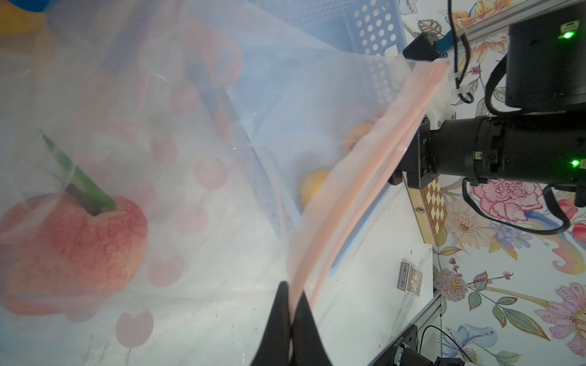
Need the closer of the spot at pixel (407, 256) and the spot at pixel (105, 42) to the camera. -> spot at pixel (105, 42)
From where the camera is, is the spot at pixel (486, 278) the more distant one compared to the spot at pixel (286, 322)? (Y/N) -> Y
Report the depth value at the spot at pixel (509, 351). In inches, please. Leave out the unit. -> 21.4
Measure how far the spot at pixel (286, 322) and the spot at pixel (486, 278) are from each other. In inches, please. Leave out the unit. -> 31.0
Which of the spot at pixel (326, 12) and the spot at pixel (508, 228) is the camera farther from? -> spot at pixel (508, 228)
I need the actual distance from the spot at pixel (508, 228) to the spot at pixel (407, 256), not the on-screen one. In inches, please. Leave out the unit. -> 11.8
